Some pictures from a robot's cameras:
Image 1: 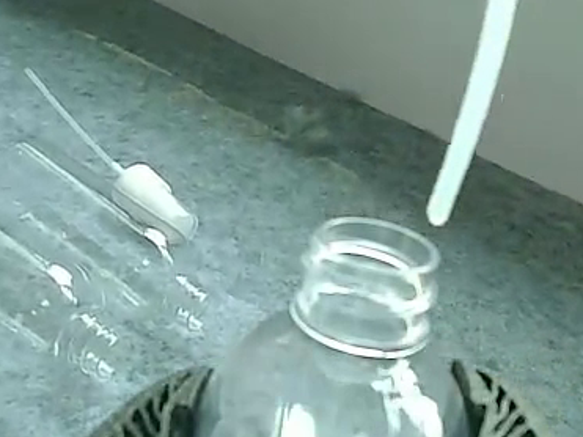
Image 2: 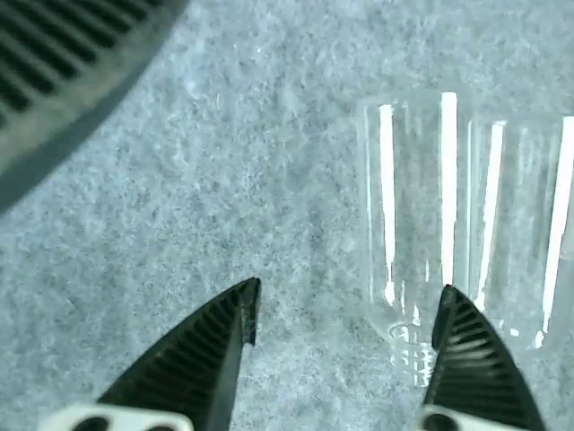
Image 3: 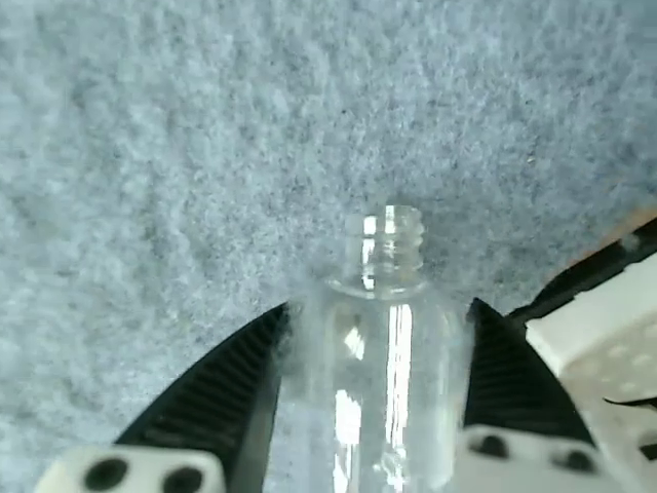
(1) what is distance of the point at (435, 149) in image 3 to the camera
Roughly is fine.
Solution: approx. 11 centimeters
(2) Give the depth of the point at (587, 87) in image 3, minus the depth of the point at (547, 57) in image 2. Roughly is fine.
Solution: -7 centimeters
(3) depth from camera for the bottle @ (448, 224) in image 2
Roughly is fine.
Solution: approx. 18 centimeters
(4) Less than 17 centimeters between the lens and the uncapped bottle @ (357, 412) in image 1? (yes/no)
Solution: yes
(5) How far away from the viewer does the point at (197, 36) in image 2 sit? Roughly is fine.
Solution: approx. 15 centimeters
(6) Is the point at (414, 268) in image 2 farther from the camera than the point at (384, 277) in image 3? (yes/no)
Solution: yes
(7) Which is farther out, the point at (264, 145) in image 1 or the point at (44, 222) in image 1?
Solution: the point at (264, 145) in image 1
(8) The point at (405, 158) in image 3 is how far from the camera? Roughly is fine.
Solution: approx. 11 centimeters
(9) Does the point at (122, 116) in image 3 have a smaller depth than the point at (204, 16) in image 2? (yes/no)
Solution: yes
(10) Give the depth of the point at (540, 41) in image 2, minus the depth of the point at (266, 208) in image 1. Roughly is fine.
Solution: -20 centimeters
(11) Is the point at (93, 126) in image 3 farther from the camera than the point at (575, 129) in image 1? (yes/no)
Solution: no
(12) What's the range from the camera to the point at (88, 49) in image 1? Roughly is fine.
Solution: approx. 49 centimeters
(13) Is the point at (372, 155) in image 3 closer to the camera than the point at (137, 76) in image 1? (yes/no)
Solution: yes
